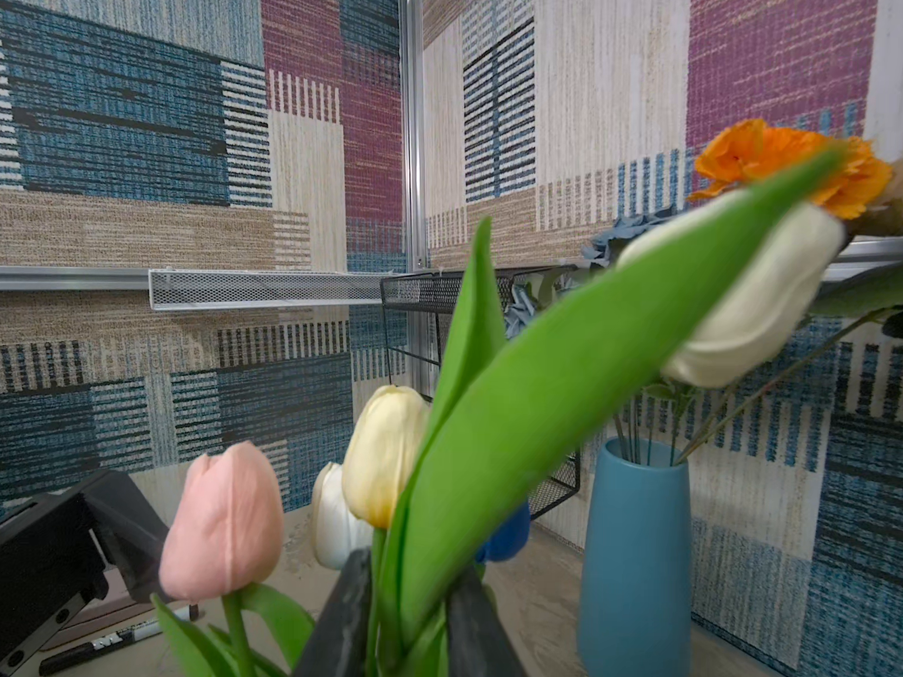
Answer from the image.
Q: How wide does the pink tulip at pixel <224, 537> measure?
[1] 2.0 cm [2] 0.7 cm [3] 1.2 cm [4] 3.4 cm
A: [4] 3.4 cm
Q: dist the blue vase at pixel <636, 552> to the pink tulip at pixel <224, 537>?
[1] 35.6 cm [2] 51.3 cm
A: [1] 35.6 cm
Q: What's the distance from my viewpoint to the pink tulip at pixel <224, 537>?
[1] 25.2 cm [2] 12.2 cm
A: [2] 12.2 cm
